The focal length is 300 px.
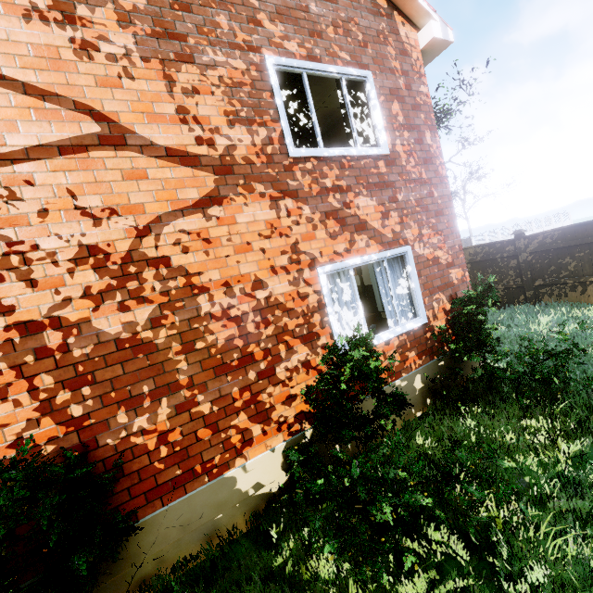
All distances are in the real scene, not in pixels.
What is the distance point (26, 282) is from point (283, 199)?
2959mm

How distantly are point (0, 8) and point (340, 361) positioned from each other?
15.9 feet

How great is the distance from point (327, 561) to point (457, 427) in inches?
98.1

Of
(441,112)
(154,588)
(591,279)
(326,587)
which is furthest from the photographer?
(441,112)

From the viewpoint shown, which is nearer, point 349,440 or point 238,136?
point 349,440

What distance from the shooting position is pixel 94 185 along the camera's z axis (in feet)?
10.1

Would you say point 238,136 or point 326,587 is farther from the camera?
point 238,136

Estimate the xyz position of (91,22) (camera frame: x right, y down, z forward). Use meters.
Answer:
(-2.18, -2.91, 3.15)

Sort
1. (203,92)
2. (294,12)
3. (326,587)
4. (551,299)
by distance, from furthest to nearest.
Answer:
(551,299)
(294,12)
(203,92)
(326,587)

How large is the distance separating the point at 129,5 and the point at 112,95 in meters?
1.13

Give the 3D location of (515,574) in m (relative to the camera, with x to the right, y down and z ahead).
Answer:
(1.77, 2.24, 2.39)

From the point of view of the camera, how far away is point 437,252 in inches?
220

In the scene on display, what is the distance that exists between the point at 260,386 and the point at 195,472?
1.16m

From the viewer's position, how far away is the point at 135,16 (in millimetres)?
3357

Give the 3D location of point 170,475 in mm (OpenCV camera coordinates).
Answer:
(-1378, 1953, 3230)

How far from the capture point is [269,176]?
4.02 meters

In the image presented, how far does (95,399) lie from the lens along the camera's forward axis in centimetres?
296

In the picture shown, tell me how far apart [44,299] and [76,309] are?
0.27m

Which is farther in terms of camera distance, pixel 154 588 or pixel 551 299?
pixel 551 299

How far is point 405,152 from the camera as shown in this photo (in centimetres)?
533

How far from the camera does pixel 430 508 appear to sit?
10.2ft

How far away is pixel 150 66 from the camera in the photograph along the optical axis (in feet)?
11.1

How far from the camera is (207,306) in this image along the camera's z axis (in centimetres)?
353
